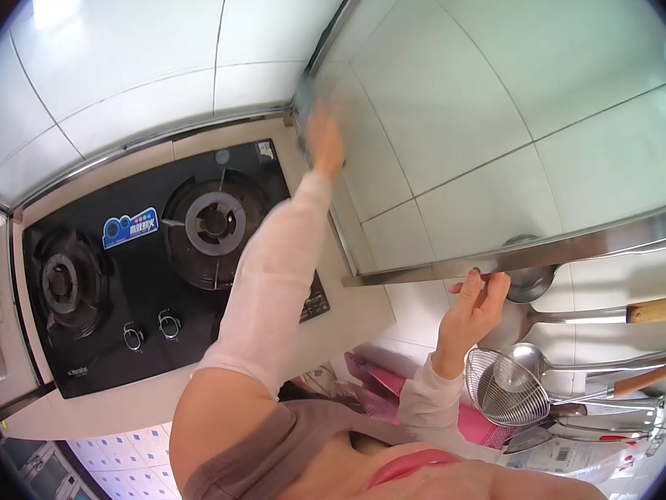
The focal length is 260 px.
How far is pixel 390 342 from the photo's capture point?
2.146ft

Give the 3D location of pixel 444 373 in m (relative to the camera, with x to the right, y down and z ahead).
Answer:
(0.146, 0.164, 0.287)

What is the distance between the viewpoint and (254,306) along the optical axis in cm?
28.1

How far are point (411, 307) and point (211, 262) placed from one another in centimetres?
49.3

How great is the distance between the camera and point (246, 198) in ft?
1.648

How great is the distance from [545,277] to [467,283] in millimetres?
130

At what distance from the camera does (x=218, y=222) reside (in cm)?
46.0

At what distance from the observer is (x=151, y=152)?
1.530ft

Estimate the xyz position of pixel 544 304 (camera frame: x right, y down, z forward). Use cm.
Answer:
(29.4, 7.7, 26.1)

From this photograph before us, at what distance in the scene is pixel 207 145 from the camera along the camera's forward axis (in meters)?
0.500

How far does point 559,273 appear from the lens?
0.240 meters

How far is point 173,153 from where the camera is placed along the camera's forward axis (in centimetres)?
47.2

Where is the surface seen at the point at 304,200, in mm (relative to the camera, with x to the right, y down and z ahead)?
(-45, -75, 391)

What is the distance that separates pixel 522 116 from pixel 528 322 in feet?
0.930

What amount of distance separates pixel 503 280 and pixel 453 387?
0.169m

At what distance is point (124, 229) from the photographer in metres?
0.403

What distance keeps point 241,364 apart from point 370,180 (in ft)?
1.287
